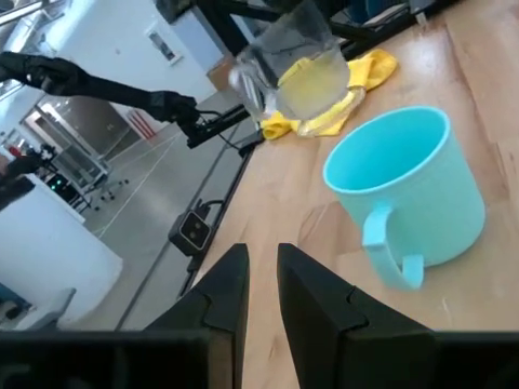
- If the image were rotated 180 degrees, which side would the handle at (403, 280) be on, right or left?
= left
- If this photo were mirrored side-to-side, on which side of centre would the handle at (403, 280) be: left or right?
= left
